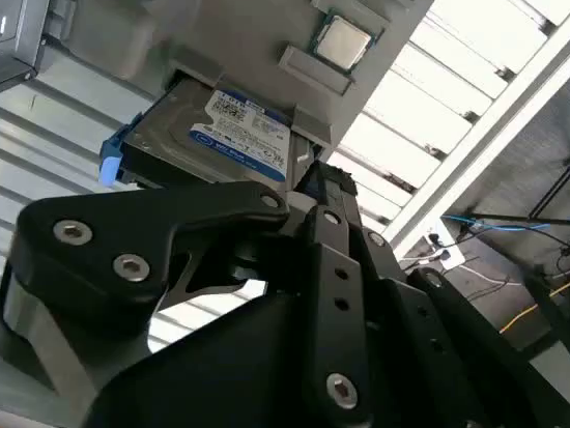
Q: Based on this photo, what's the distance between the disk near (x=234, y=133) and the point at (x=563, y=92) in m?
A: About 1.226 m
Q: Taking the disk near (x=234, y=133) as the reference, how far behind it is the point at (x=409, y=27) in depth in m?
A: About 0.040 m
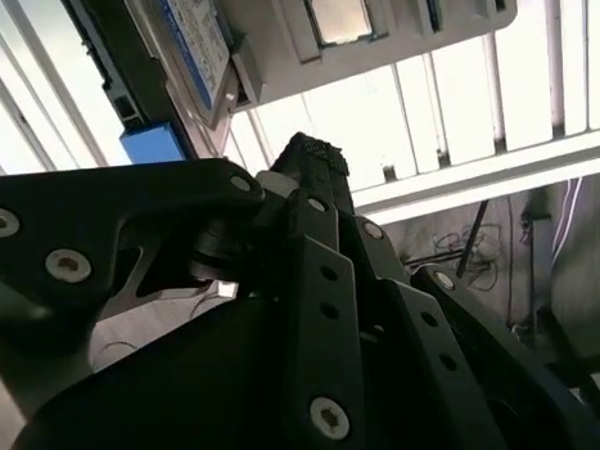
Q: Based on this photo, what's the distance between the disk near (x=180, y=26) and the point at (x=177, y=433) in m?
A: About 0.183 m
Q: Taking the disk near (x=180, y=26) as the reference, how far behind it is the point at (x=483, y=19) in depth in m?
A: About 0.100 m
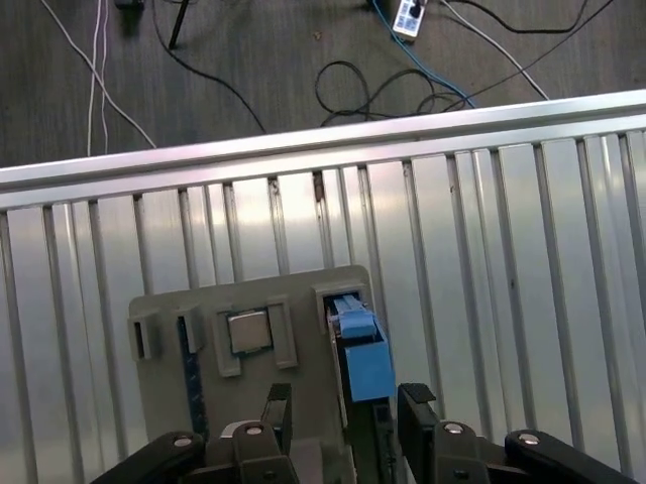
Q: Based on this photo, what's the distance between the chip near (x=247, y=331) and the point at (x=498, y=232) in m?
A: About 0.235 m
